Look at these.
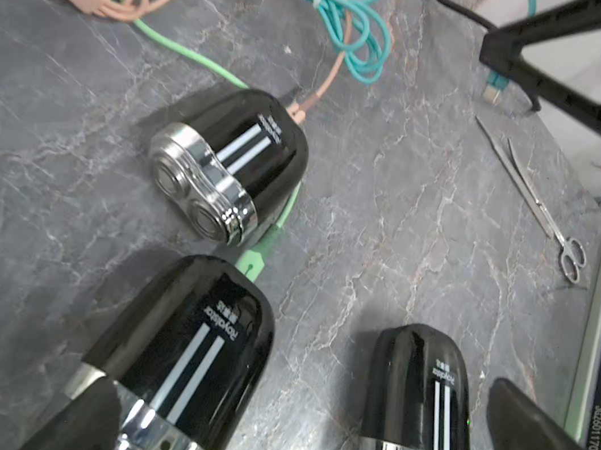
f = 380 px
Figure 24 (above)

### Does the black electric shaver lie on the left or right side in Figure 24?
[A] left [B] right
[A]

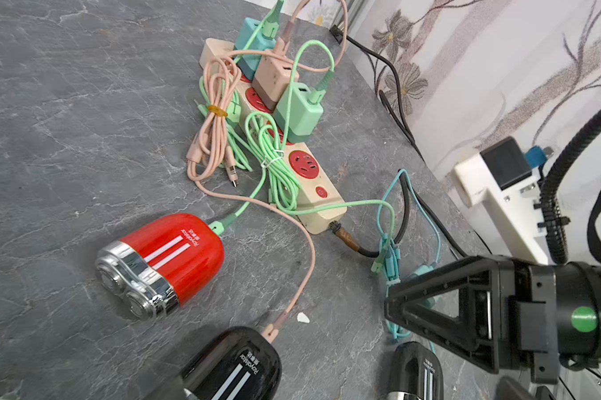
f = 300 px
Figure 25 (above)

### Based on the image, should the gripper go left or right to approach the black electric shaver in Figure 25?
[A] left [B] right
[B]

